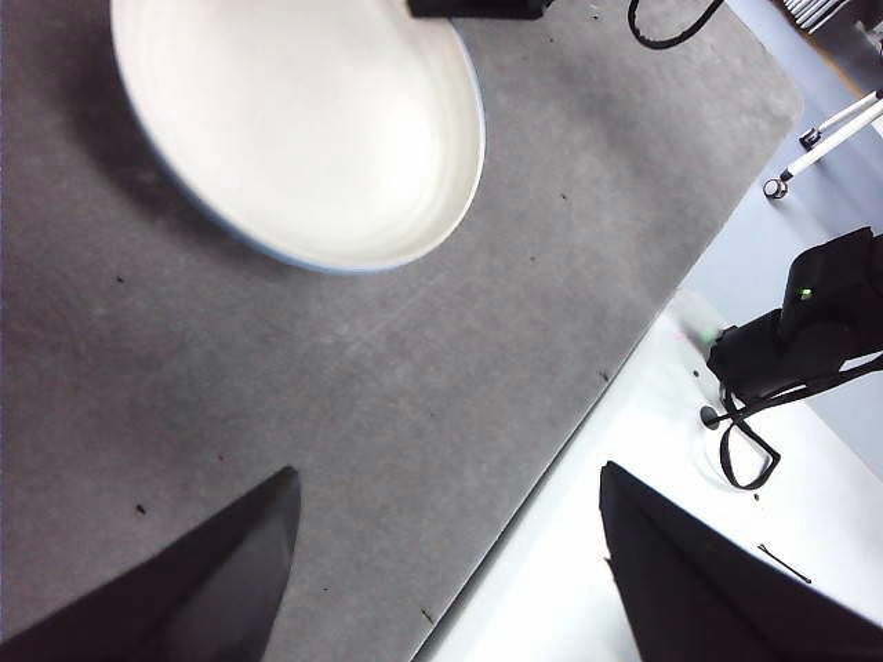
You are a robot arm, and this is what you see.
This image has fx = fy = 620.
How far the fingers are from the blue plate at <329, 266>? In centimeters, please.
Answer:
~26.0 centimeters
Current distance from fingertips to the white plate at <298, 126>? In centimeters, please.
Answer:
~35.2 centimeters
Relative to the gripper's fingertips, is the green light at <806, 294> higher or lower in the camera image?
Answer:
higher
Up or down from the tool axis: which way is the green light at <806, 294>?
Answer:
down
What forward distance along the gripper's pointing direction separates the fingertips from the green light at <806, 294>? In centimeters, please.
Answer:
~34.7 centimeters
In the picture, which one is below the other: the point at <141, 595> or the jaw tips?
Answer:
the point at <141, 595>
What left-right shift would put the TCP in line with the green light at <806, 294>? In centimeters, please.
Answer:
right 26.4 centimeters
